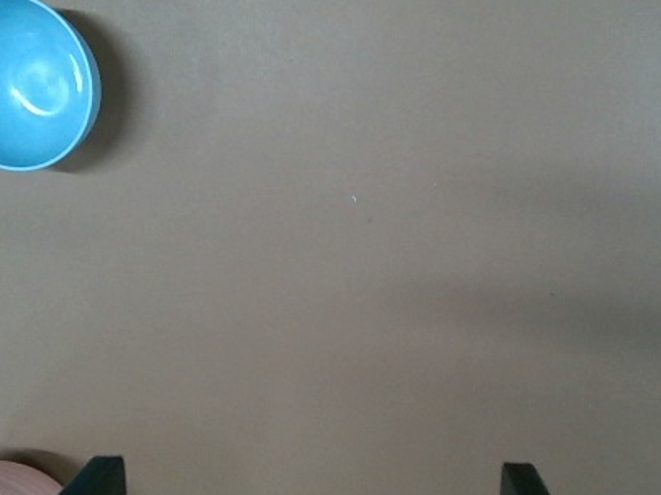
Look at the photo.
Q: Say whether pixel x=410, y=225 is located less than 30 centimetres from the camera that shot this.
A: No
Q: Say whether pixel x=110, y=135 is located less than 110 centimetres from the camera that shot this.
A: Yes
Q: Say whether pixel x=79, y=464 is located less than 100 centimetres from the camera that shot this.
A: Yes
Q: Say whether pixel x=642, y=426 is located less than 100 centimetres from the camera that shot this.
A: Yes
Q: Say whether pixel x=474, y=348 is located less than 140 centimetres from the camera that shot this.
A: Yes
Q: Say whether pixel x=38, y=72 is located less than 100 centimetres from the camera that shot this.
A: Yes
